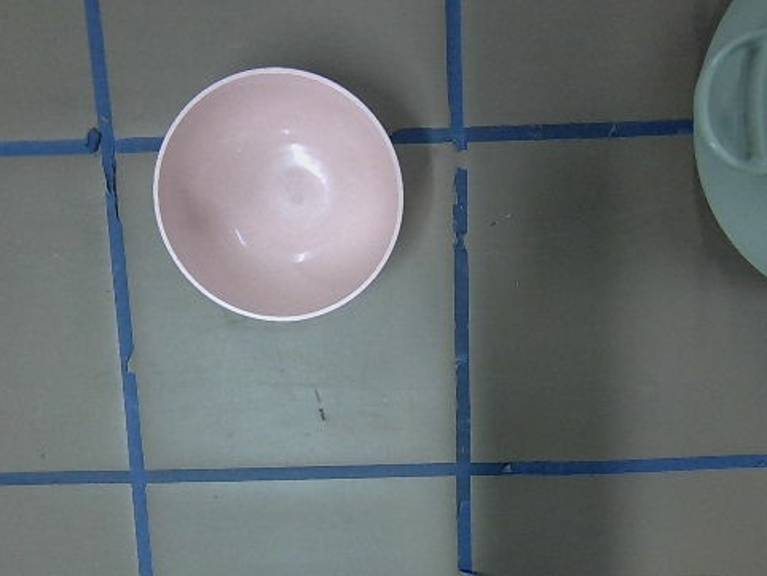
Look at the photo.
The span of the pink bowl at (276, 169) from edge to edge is 14.8 cm.
